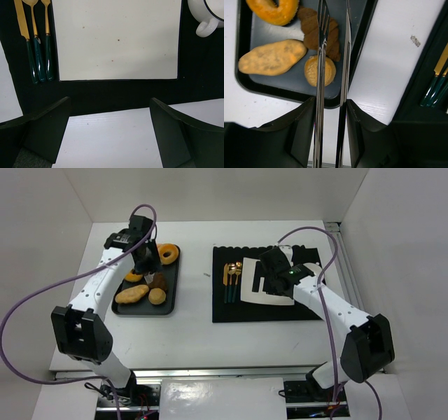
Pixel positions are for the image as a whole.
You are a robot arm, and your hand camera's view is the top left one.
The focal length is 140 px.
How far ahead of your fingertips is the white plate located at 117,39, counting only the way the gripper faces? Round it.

around 0.13 m

